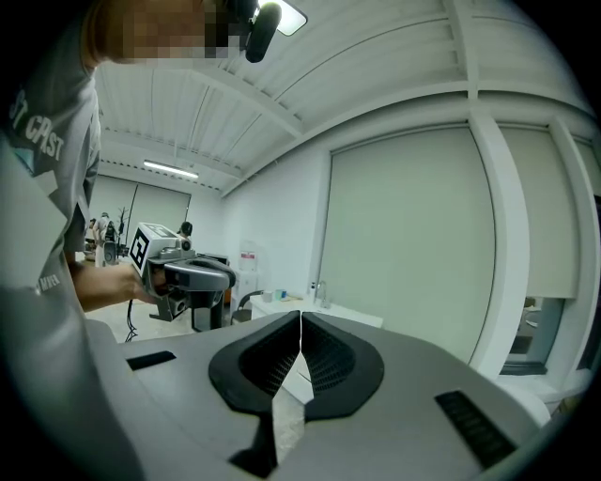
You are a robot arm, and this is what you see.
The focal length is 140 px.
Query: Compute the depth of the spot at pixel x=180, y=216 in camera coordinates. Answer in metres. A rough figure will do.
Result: 3.2
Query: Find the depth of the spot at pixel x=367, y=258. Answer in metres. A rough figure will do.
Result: 1.2
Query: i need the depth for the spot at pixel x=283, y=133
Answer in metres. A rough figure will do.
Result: 1.8
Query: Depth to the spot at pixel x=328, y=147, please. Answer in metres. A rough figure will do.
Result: 1.5
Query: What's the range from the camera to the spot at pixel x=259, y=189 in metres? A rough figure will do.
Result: 2.5
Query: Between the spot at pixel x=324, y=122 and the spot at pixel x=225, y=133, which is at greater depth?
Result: spot at pixel x=225, y=133
